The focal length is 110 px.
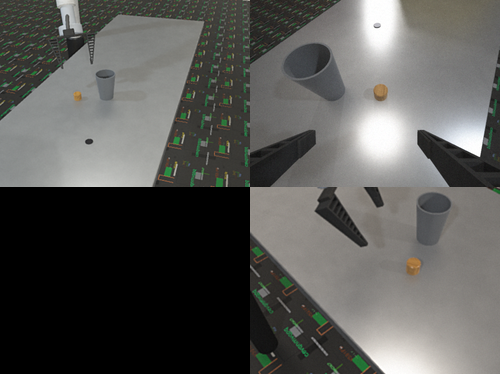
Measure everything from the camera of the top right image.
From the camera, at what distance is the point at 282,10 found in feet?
6.225

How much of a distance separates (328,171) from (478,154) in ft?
0.768

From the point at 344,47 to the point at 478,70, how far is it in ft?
1.070

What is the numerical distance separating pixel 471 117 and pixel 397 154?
14.8 cm

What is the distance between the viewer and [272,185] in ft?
0.521

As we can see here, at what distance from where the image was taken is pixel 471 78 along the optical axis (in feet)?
0.737

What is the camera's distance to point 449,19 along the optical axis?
0.321m

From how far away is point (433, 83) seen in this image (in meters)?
0.223

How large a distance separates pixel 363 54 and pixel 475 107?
261mm

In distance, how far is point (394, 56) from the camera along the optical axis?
10.40 inches

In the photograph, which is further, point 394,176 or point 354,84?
point 354,84

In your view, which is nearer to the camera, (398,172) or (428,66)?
(398,172)

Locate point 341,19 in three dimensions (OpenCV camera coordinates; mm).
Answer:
(-112, -249, 351)

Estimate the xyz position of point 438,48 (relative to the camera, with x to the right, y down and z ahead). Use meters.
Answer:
(0.161, -0.117, 0.269)

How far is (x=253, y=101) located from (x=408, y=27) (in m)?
0.428

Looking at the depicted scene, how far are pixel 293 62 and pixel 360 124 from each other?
14.6 cm

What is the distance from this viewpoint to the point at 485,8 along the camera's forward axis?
1.101 feet

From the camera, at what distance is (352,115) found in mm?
201

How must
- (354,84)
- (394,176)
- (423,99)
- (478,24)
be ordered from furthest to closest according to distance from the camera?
(478,24), (354,84), (423,99), (394,176)

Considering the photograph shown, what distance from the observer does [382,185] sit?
0.152 metres

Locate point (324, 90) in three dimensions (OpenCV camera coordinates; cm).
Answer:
(-8.1, -0.5, 16.7)

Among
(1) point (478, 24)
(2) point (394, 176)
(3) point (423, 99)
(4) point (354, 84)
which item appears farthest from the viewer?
(1) point (478, 24)
